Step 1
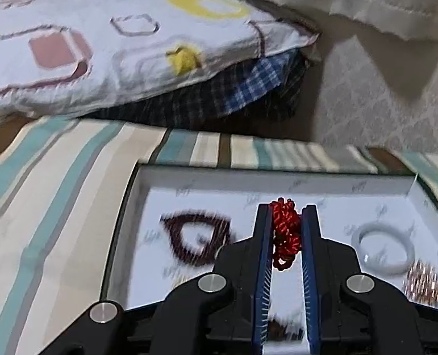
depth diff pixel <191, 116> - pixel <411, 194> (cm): 45.9
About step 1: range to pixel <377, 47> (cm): 84.3
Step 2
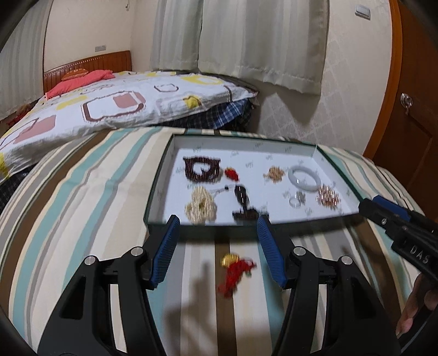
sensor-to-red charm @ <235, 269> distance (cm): 15.1
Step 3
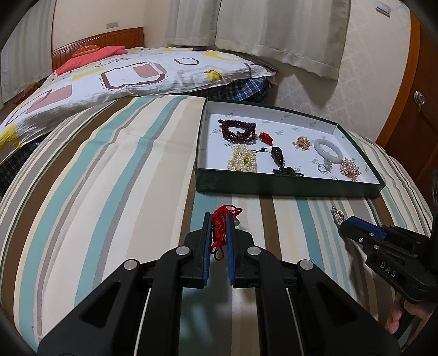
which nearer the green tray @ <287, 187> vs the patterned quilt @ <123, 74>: green tray
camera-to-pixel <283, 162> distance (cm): 23.1
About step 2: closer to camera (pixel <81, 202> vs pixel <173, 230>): pixel <173, 230>
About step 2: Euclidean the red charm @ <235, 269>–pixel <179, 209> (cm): 10.5
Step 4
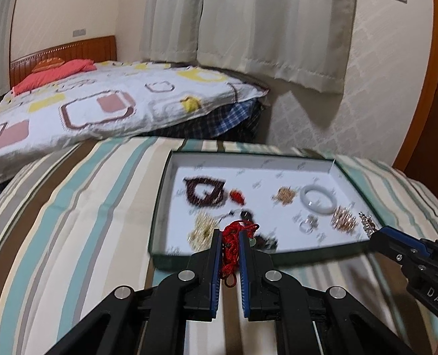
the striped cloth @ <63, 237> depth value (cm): 21.3
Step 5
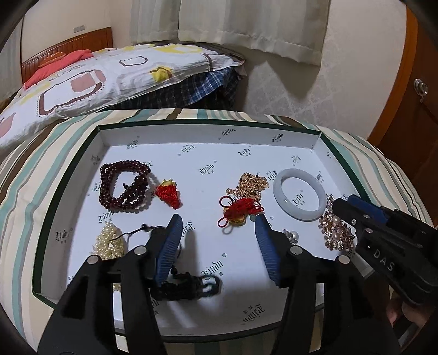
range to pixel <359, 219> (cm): 10.1
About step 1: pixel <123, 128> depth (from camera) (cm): 50.5
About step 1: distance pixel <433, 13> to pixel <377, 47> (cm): 20.7
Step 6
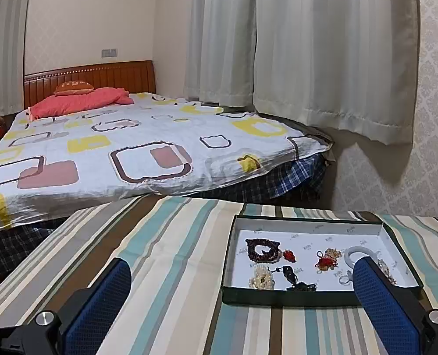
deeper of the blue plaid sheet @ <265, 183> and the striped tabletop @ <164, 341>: blue plaid sheet
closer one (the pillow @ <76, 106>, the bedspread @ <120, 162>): bedspread
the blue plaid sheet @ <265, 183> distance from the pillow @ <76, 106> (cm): 167.6
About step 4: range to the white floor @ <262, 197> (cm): 32.0
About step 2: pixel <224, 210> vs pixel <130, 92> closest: pixel <224, 210>
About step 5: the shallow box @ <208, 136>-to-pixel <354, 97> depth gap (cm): 27.1
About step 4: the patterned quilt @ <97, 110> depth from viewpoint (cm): 55.1
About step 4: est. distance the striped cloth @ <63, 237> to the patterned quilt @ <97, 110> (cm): 48.1
